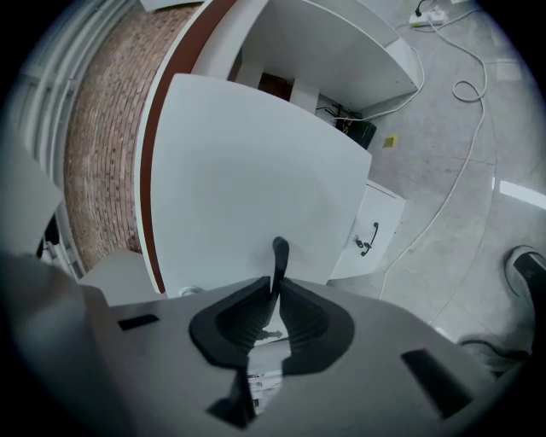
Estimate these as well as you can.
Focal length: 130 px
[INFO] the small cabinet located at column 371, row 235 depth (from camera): 34.8 centimetres
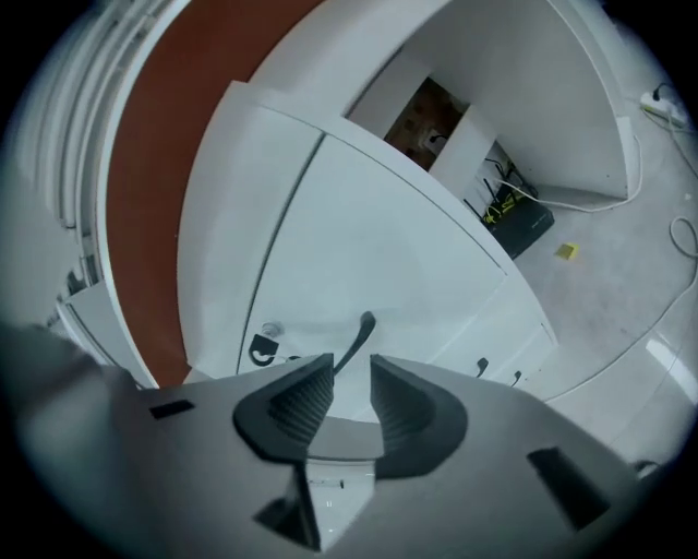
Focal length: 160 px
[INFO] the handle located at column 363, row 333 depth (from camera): 13.2 centimetres
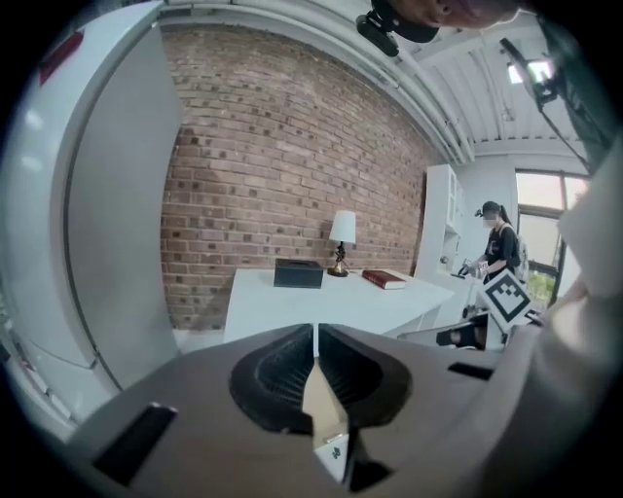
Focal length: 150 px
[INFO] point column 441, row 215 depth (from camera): 122.6 centimetres
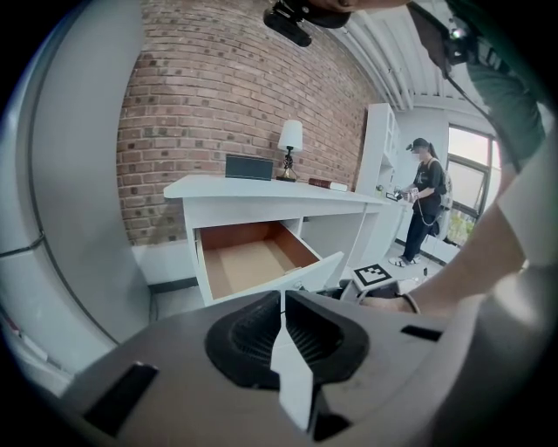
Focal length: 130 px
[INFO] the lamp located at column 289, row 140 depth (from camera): 70.0 centimetres
